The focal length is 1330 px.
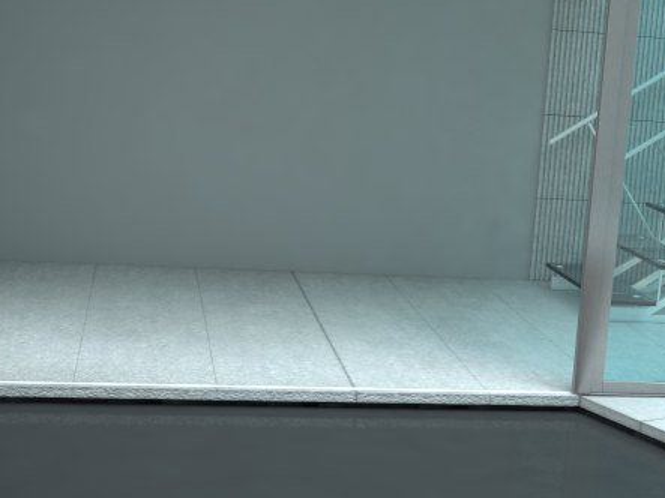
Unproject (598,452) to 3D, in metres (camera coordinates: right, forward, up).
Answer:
(0.81, 4.03, -0.62)

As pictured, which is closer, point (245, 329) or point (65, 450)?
point (65, 450)

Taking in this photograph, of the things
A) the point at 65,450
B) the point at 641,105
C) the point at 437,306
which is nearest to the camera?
the point at 65,450

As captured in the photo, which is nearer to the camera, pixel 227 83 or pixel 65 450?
pixel 65 450

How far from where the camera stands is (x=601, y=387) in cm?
445

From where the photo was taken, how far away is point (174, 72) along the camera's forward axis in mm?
6028

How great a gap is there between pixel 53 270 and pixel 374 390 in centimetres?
211

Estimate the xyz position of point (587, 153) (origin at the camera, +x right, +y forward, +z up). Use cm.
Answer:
(123, 635, 46)

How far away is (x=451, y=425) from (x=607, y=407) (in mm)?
527

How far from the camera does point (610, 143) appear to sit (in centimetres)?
429

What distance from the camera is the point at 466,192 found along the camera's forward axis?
248 inches

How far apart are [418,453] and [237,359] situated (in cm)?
94

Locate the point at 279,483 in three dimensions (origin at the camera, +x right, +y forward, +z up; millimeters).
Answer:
(-138, 3607, -629)

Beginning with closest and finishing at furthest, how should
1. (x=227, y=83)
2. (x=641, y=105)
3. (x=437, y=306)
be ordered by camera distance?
(x=641, y=105) → (x=437, y=306) → (x=227, y=83)

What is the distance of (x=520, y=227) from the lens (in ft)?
20.9

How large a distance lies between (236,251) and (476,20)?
155 cm

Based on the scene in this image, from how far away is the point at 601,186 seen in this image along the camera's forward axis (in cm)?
432

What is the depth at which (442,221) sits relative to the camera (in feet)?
20.7

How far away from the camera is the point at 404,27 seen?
241 inches

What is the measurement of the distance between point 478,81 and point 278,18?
0.98 meters

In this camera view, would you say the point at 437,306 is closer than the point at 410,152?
Yes

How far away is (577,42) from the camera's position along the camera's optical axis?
6243 millimetres

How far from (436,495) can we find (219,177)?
9.38 feet
